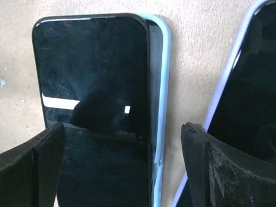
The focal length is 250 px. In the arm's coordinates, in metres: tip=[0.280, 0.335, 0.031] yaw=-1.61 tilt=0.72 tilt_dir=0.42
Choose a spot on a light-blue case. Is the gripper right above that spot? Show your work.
Light-blue case: at (160, 76)
Spot straight below the gripper: (124, 126)
Offset right in the picture ~ 0.020 m
Offset up in the picture ~ 0.032 m
Picture right, in the arm's axes = (cos(yaw), sin(yaw)) = (cos(-1.61), sin(-1.61)) = (-0.039, -0.999)
Picture up, in the arm's axes = (-sin(yaw), cos(yaw)) = (0.999, -0.039)
Move = offset right * picture right + offset up * picture up = 0.020 * (-0.039, -0.999) + 0.032 * (0.999, -0.039) = (0.031, -0.021) m
Target = tip + move = (0.280, 0.335) + (0.031, -0.021) = (0.311, 0.314) m
Distance to move = sqrt(0.031**2 + (-0.021)**2) = 0.037 m
Lined up (within 0.02 m)? 0.037 >= 0.02, so no
